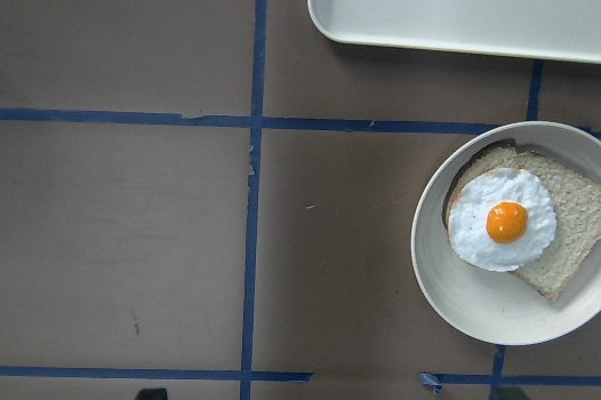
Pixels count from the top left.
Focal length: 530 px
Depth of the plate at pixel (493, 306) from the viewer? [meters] 0.49 m
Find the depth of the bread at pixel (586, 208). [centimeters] 46 cm
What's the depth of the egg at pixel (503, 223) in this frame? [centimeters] 45 cm
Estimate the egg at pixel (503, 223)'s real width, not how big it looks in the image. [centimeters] 9 cm
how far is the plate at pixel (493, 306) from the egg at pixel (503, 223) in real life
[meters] 0.09 m
